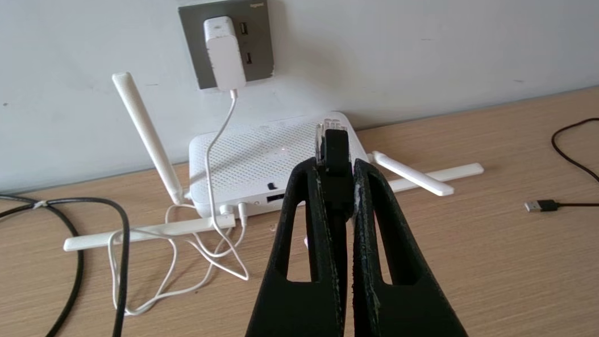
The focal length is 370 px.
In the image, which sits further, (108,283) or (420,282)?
(108,283)

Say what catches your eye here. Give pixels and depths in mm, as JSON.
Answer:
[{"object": "router", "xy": [274, 159], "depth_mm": 421}]

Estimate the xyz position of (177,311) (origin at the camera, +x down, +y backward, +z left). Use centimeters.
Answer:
(13.1, -33.1, 11.1)

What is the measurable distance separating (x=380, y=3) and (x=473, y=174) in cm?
21.1

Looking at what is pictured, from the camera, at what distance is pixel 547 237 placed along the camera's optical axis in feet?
1.177

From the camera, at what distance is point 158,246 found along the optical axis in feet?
1.273

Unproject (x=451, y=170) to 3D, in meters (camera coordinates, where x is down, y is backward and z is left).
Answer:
(0.003, -0.409, -0.169)

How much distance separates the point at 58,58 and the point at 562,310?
51.1 centimetres

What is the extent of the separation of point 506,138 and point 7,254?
59.7 cm

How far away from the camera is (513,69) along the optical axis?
501mm

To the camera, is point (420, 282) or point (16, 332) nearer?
point (420, 282)

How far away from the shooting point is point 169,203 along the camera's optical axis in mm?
434

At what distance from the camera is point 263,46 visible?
0.398 m

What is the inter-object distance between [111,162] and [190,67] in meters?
0.164

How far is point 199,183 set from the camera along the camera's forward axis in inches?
15.91

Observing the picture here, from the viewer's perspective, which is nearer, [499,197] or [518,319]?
[518,319]

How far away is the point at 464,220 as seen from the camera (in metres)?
0.382

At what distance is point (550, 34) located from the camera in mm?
476
